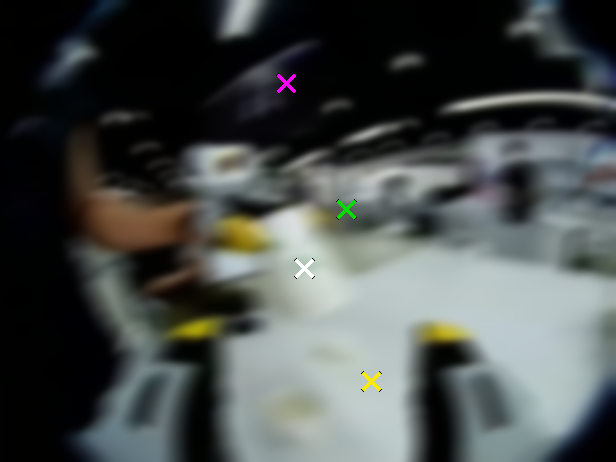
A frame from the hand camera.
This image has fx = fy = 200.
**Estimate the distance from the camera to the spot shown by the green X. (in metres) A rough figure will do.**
5.6m

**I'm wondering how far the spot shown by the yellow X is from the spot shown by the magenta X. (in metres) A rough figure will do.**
0.8m

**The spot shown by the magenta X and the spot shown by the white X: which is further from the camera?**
The spot shown by the magenta X

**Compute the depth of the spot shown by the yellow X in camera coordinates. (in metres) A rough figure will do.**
0.3m

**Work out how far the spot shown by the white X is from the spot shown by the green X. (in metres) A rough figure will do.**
5.6m

